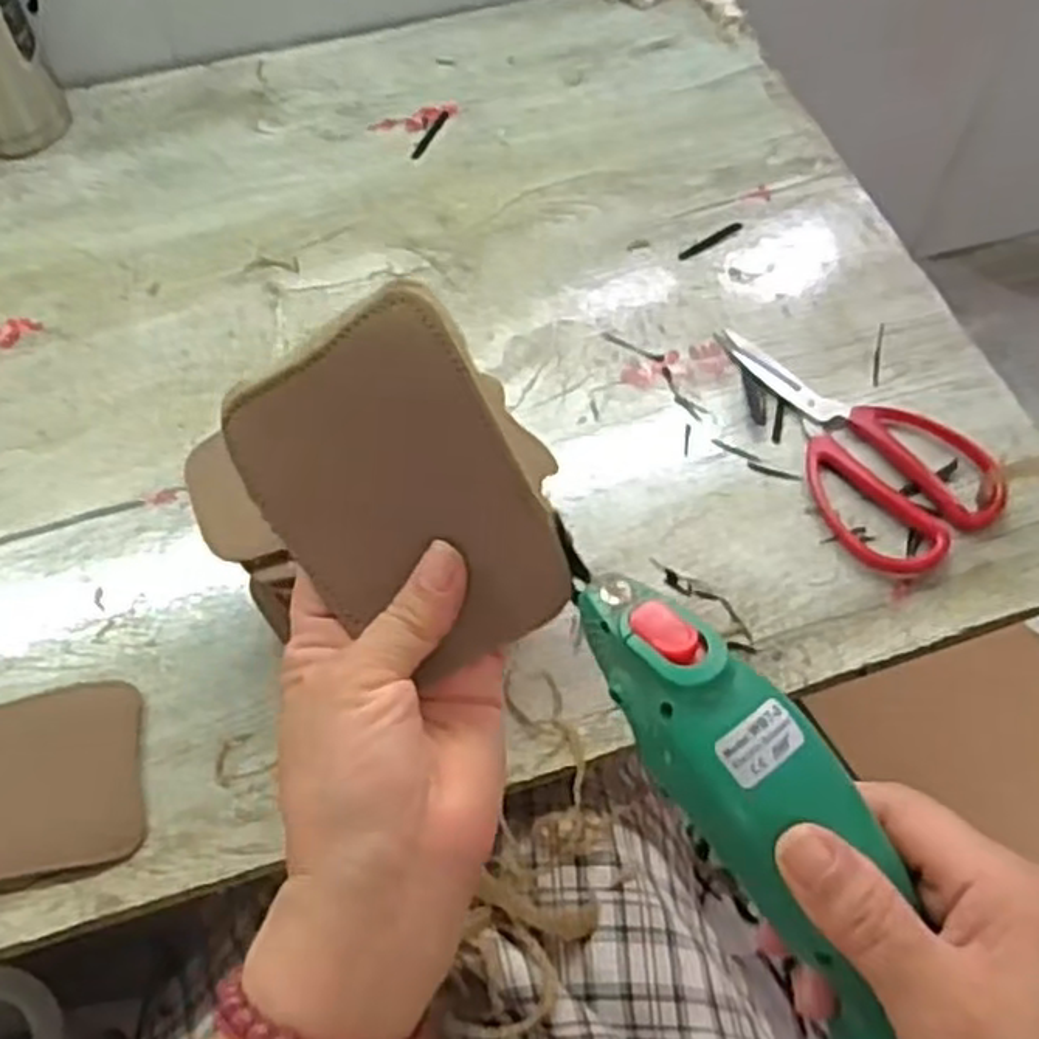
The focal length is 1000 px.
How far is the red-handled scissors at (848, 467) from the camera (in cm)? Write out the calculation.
Opposite edges: (720, 345), (1002, 470)
Real span parallel to the image plane ~ 18.0 cm
Apparent span = sqrt((1002 - 720)**2 + (470 - 345)**2) = 308 px
Distance from the camera = focal length * real span / apparent span = 1000 * 18.0 / 308 = 58.4 cm
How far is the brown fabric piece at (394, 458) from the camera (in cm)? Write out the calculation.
Opposite edges: (307, 345), (519, 639)
Real span parallel to the image plane ~ 11.8 cm
Apparent span = sqrt((519 - 307)**2 + (639 - 345)**2) = 362 px
Distance from the camera = focal length * real span / apparent span = 1000 * 11.8 / 362 = 32.6 cm
